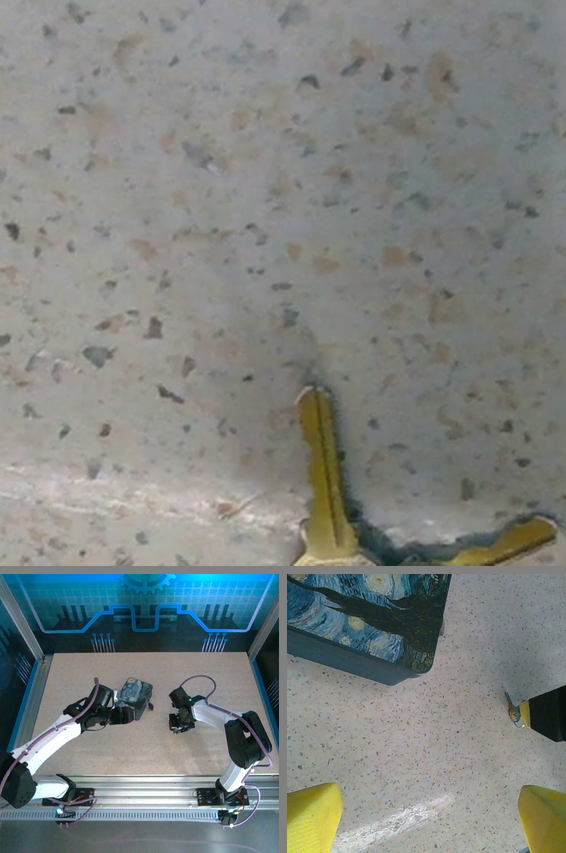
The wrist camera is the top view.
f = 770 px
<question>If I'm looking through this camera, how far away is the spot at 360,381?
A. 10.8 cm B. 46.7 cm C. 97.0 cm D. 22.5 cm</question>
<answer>A</answer>
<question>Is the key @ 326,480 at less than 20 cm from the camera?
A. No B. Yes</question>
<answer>B</answer>
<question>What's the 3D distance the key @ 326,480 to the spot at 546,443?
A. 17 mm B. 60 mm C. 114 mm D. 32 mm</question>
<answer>D</answer>
